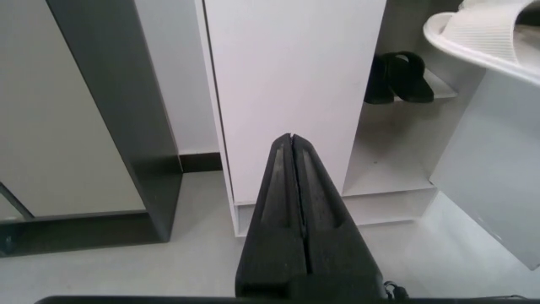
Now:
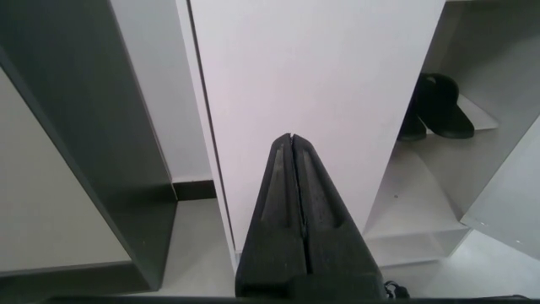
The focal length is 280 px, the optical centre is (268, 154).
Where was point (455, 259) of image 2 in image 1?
[428, 219]
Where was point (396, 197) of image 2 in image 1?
[375, 162]
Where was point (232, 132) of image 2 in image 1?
[233, 87]
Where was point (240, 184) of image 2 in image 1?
[239, 135]
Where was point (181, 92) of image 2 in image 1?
[188, 69]
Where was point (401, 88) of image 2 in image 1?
[364, 52]
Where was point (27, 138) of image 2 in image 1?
[74, 89]
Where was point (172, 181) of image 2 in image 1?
[179, 153]
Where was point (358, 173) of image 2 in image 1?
[335, 128]
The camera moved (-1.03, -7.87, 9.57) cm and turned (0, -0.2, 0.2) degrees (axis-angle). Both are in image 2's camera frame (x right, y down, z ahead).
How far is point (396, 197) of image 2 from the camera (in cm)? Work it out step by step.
In image 1: (375, 162)
Lens distortion: small
With the camera's turn undone = (375, 162) rotated by (0, 0.2, -0.2) degrees = (376, 162)
Parallax in y = 162 - 197 = -35 px
Pixels from centre = 162 - 154 = 8 px
Depth = (focal length × move down - pixels from centre × move ahead) / parallax = (280 × (-7.87) - 8 × 9.57) / (-35) = (-2203.6 - 76.56) / (-35) = -2280.16 / (-35) = 65.1 cm
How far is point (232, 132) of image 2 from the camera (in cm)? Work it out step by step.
In image 1: (233, 87)
Lens distortion: small
With the camera's turn undone = (233, 87) rotated by (0, 0.2, -0.2) degrees = (234, 87)
Parallax in y = 87 - 132 = -45 px
Pixels from centre = 87 - 154 = -67 px
Depth = (focal length × move down - pixels from centre × move ahead) / parallax = (280 × (-7.87) - (-67) × 9.57) / (-45) = (-2203.6 - (-641.19)) / (-45) = -1562.41 / (-45) = 34.7 cm
